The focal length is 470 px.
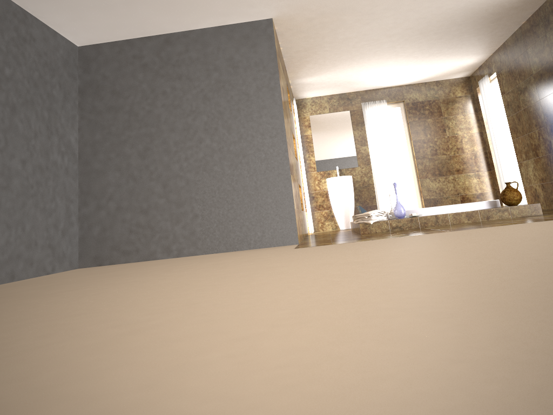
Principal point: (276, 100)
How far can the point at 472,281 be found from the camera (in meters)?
1.36

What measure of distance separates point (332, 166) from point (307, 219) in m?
1.08

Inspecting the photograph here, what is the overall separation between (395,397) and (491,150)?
27.9 feet

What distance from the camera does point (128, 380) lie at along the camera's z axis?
0.78 metres

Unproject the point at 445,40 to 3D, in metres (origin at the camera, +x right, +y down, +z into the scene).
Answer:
(2.43, -0.86, 6.73)

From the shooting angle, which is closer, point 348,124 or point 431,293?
point 431,293

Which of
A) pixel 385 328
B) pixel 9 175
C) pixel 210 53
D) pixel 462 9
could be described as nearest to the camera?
pixel 385 328

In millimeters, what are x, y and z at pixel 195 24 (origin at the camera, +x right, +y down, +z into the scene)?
(-918, -858, 5306)

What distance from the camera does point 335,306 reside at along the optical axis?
4.03 feet

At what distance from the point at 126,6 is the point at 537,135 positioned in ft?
18.3

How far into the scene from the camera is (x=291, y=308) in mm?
1262

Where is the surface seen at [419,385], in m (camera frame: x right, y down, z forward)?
(0.19, 0.38, 0.62)

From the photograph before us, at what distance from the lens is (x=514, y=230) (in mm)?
3242

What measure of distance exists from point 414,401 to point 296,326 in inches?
20.3

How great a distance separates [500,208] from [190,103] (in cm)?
365

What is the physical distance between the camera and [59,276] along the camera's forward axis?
394cm

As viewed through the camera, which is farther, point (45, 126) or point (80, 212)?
point (80, 212)

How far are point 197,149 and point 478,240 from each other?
10.2 feet

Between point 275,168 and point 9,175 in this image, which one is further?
point 275,168

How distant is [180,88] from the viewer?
5271mm

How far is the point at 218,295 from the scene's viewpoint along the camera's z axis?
1.67 m

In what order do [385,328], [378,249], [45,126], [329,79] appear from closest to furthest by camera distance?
1. [385,328]
2. [378,249]
3. [45,126]
4. [329,79]

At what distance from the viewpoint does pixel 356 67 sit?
753 cm
